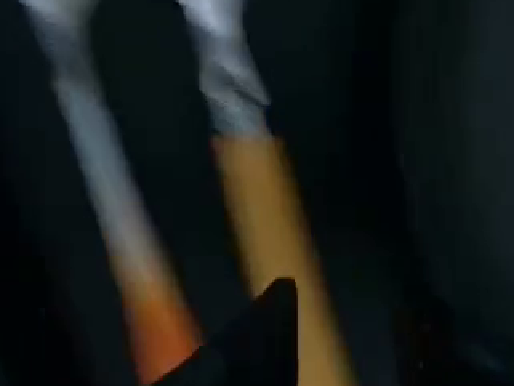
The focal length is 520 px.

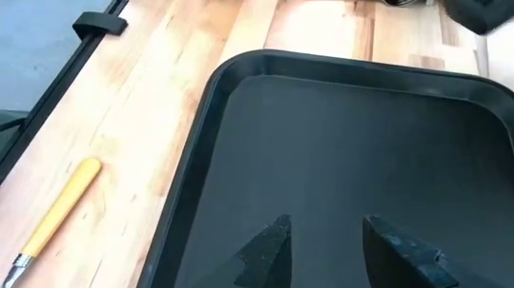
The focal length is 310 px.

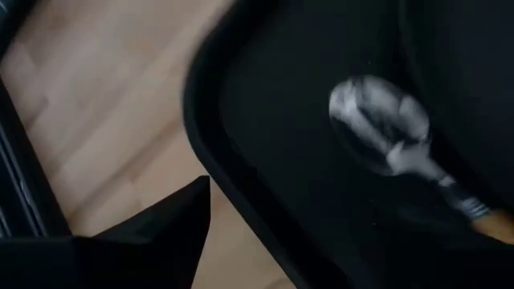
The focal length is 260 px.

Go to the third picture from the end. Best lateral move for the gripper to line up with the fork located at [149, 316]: left.
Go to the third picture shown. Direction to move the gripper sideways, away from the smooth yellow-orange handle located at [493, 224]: left.
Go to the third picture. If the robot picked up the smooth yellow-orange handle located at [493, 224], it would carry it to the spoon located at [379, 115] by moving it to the left in the frame.
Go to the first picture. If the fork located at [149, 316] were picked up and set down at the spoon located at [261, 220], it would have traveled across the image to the right.
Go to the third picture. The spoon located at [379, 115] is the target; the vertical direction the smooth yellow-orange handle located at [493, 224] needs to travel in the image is up.
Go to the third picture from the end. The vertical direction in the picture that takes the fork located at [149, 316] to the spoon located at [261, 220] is up.
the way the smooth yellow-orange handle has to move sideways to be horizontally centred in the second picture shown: right.
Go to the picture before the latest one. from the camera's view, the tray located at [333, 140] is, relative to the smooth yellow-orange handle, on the right.
